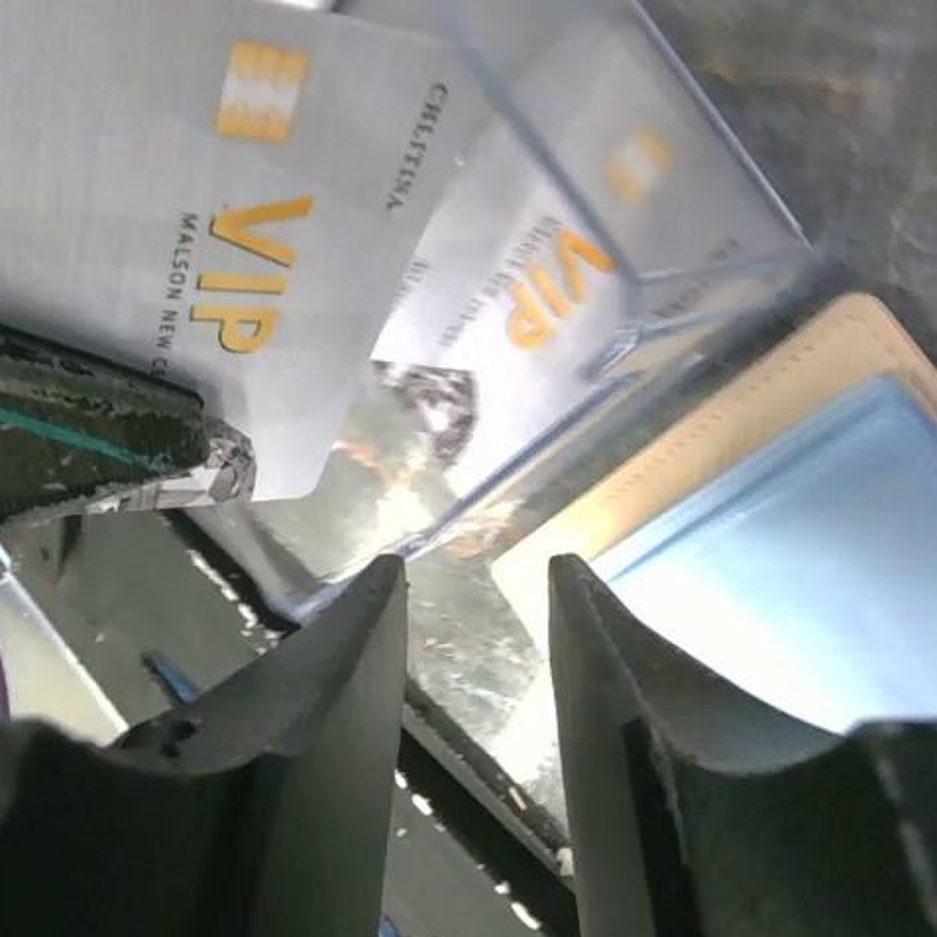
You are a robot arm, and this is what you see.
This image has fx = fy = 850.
If the camera pans steadily, which direction, left or right, makes the credit card at (226,132) drop out of view soonest?
right
Which edge of the photo, right or left, is the credit card at (226,132) farther from?
right
